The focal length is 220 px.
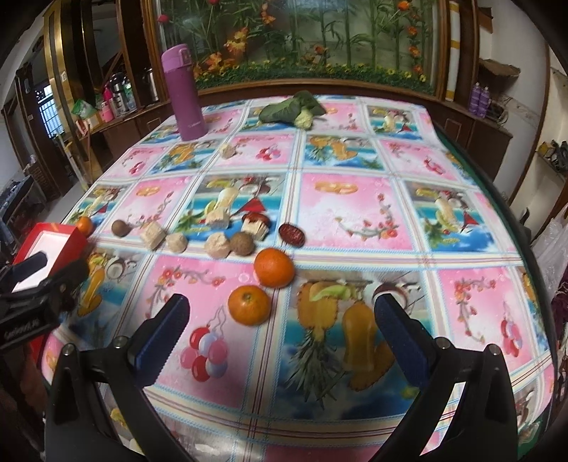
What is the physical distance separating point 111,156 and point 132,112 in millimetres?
751

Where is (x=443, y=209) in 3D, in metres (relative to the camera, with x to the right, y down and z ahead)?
(0.212, -0.033, 0.227)

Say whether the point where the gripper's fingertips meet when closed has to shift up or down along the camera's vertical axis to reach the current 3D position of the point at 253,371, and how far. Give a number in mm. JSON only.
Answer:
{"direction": "down", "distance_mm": 59}

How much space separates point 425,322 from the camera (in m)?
0.140

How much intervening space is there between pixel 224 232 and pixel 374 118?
0.426 m

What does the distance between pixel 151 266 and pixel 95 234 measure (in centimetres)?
15.8

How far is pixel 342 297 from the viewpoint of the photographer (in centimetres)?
16.7

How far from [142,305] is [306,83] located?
48.62 inches

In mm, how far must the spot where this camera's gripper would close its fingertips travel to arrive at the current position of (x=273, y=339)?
45

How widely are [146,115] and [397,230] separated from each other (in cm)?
158.6

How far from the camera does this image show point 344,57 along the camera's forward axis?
90.1 cm

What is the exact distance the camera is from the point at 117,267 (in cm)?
20.2

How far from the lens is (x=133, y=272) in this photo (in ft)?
0.646

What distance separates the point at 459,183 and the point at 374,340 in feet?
0.999

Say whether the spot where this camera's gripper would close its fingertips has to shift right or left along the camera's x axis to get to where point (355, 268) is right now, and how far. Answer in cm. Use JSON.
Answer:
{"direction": "right", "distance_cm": 6.4}

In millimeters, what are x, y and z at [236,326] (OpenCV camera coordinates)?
(-34, 71, 157)

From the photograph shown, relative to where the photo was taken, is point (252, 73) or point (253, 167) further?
point (252, 73)

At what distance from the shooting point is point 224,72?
102.4cm

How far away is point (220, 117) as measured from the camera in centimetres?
48.7

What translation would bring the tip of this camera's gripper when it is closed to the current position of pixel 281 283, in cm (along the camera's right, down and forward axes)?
(-0.1, 0.1, 3.5)

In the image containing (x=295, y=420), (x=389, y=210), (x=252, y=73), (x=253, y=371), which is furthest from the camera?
(x=252, y=73)

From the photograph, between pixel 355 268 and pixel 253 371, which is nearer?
pixel 253 371

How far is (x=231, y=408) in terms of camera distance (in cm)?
11.1

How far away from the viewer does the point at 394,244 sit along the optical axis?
19.8cm

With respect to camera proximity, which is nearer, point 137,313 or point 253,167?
point 137,313

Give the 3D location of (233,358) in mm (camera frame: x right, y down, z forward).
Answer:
(-35, 90, 139)

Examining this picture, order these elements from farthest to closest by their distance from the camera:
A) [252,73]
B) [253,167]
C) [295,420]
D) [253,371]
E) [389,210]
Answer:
[252,73], [253,167], [389,210], [253,371], [295,420]
